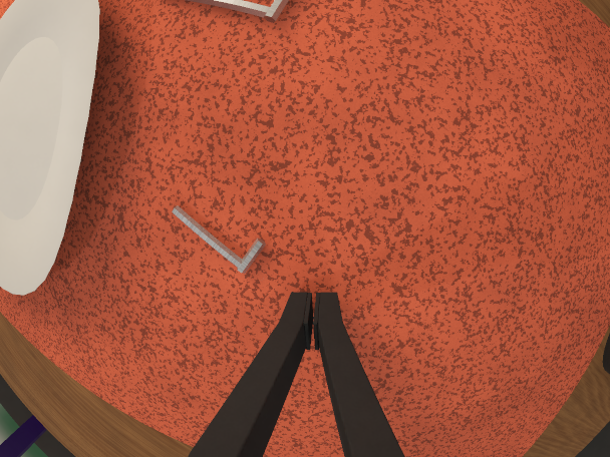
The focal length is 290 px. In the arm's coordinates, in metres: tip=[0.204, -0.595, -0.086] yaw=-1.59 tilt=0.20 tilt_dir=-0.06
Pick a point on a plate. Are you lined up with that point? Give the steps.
Plate: at (37, 131)
Where the gripper would land: (315, 302)
Offset right in the image ≈ -0.183 m
Offset up in the image ≈ 0.100 m
Image right, in the arm's axes = (cos(yaw), sin(yaw)) = (cos(-1.59), sin(-1.59)) = (-0.019, -1.000)
Image up, in the arm's axes = (-sin(yaw), cos(yaw)) = (1.000, -0.019)
Move = offset right · image right + offset up · image up = -0.183 · (-0.019, -1.000) + 0.100 · (1.000, -0.019) = (0.103, 0.181) m
Target = tip + move = (0.204, -0.595) + (0.103, 0.181) = (0.307, -0.414) m
Length of the move = √(0.103² + 0.181²) = 0.208 m
Lined up (within 0.02 m)? 0.208 ≥ 0.02, so no
